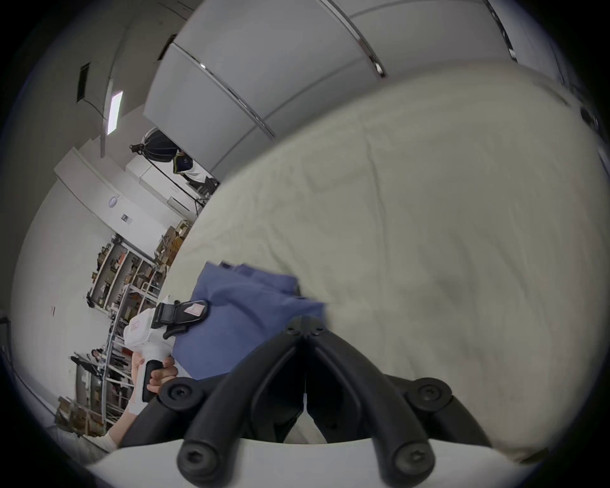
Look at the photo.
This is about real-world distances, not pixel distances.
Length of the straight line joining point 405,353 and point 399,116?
47.0 cm

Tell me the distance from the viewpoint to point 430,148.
21.7 cm

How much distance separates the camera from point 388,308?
15.4 cm

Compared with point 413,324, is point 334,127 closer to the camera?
no

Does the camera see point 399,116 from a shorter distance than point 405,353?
no

